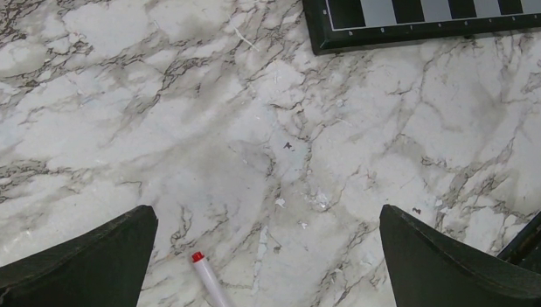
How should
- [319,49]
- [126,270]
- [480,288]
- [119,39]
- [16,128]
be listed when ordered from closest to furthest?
[480,288]
[126,270]
[16,128]
[119,39]
[319,49]

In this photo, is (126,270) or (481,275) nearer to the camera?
(481,275)

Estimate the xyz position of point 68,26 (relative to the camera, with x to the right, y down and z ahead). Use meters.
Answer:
(-0.143, -0.090, 0.276)

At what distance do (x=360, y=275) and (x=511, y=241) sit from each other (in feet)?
0.579

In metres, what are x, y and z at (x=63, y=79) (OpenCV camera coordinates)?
(-0.145, -0.052, 0.272)

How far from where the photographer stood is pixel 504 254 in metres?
0.367

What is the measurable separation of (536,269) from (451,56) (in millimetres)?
239

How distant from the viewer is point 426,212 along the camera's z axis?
0.346 m

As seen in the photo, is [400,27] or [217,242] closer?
[217,242]

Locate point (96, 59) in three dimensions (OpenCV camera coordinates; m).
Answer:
(-0.125, -0.067, 0.279)

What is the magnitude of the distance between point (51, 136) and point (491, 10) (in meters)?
0.406

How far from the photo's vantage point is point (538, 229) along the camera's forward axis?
1.259 ft

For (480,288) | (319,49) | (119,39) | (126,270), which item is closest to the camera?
(480,288)

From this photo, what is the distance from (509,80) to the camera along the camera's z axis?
389mm

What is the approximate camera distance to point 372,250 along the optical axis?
0.326 metres

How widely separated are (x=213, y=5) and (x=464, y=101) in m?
0.255

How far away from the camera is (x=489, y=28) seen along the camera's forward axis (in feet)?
1.202

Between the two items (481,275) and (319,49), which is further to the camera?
(319,49)

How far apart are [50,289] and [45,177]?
210mm

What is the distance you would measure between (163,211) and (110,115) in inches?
3.11

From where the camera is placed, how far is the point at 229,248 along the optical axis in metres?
0.292

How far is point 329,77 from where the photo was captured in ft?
1.082

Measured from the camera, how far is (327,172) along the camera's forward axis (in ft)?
1.054
